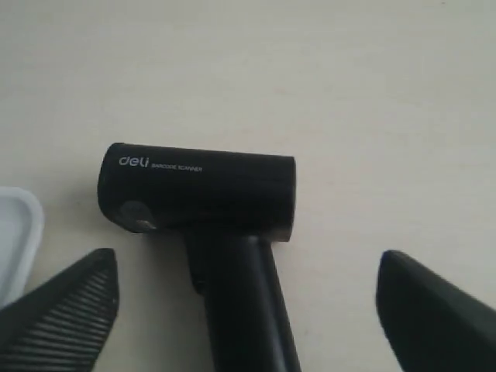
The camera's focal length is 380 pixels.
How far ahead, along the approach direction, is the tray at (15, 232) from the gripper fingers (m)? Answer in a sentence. Along where the gripper points, the separation between its tips and the tray at (15, 232) is 0.117 m.
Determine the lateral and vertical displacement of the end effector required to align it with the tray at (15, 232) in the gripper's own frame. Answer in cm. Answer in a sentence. The sideways and vertical offset from the gripper's axis to the tray at (15, 232) is 14.7 cm to the left and 4.9 cm down.
